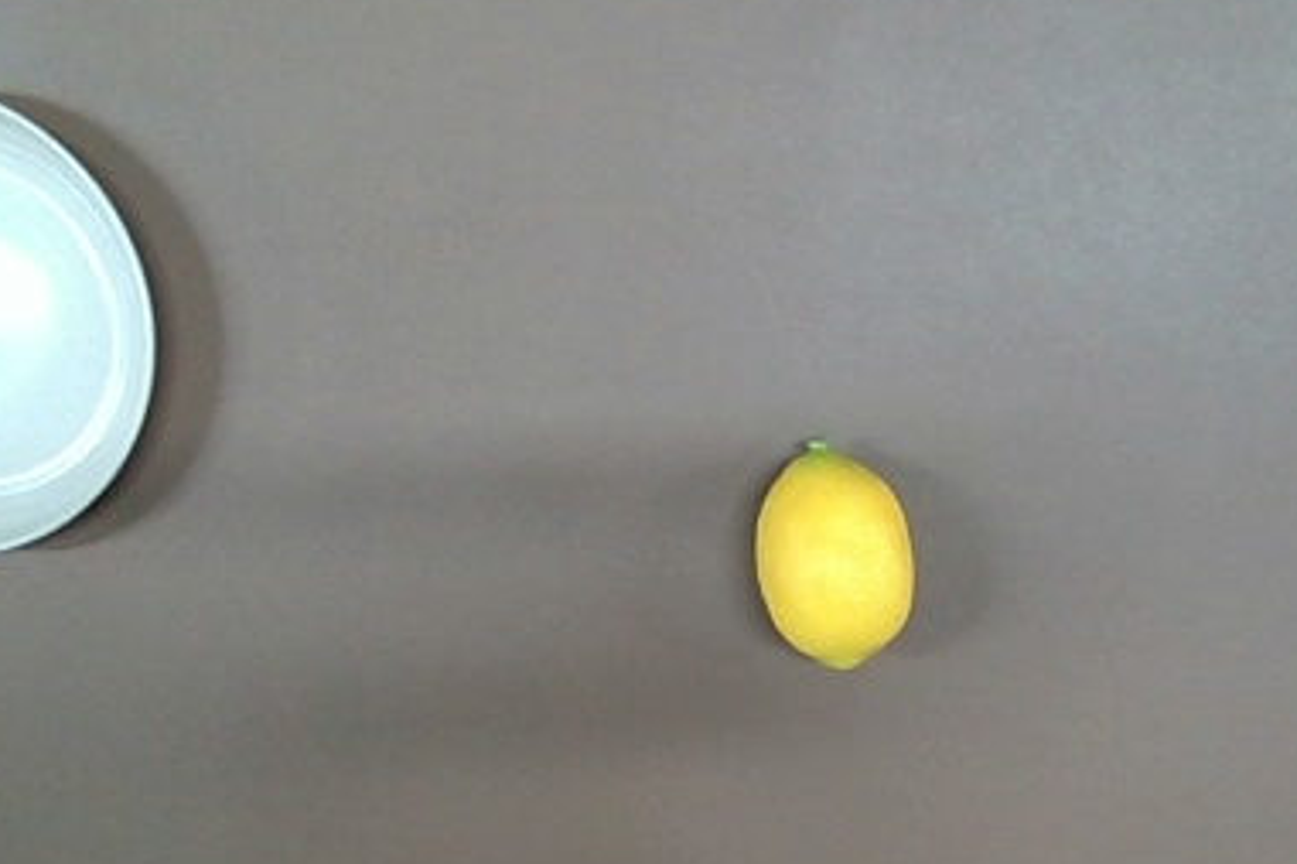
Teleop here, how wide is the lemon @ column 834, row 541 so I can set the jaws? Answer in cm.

6.3 cm

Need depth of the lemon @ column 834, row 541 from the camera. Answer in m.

0.511 m

